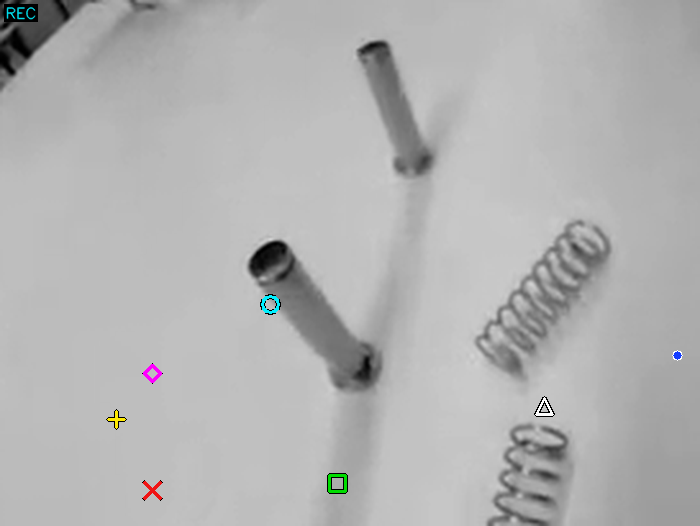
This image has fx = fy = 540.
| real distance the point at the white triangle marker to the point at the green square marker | 2.5 inches. |
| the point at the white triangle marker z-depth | 5.5 inches. |
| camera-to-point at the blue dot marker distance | 5.2 inches. |
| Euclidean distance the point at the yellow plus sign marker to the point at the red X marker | 1.6 inches. |
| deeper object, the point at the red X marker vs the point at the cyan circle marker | The point at the cyan circle marker. |
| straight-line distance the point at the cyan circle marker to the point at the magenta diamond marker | 2.3 inches. |
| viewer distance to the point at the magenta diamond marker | 8.3 inches. |
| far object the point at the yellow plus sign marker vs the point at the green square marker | The point at the yellow plus sign marker. |
